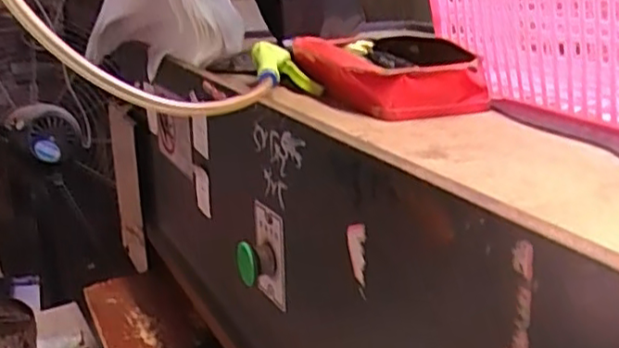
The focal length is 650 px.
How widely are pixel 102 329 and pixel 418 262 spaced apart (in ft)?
1.96

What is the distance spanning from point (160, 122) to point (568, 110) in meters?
0.55

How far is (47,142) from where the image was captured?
4.550 feet

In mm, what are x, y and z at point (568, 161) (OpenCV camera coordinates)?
(185, -9, 467)

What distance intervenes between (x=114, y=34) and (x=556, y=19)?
0.71 metres

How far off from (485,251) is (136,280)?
2.479 feet

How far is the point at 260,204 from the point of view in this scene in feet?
2.01

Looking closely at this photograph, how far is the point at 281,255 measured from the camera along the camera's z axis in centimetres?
59.9

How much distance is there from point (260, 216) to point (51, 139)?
927mm

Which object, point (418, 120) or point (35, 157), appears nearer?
point (418, 120)

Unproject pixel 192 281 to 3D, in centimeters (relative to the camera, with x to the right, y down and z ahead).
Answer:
(-15.3, 14.1, 85.5)

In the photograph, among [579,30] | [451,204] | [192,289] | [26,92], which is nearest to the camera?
[451,204]

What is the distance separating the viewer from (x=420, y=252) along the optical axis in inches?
15.31

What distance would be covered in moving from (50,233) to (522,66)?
4.286 ft

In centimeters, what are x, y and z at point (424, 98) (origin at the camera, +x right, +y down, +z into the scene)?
(10.4, -6.8, 58.9)

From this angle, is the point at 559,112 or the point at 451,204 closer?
the point at 451,204

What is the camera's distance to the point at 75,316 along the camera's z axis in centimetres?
123.7

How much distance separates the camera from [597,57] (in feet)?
1.72

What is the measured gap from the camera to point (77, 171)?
1445mm

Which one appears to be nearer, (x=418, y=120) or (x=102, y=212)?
(x=418, y=120)

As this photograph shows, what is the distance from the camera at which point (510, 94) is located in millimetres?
634

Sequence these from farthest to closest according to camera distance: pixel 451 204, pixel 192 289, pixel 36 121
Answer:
1. pixel 36 121
2. pixel 192 289
3. pixel 451 204

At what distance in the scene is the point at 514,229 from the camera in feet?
1.03
